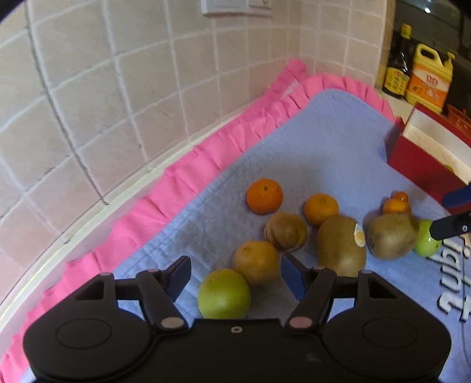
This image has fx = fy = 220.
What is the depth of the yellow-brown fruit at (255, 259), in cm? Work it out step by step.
Real size ≈ 4.4 cm
Edges: (240, 245), (276, 278)
Size in the image = sqrt((276 - 240)^2 + (278 - 245)^2) = 49 px
Distance = focal length * real size / size in the image = 220 * 4.4 / 49 = 19.8 cm
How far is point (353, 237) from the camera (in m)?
0.177
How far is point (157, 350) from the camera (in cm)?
4.8
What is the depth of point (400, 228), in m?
0.179
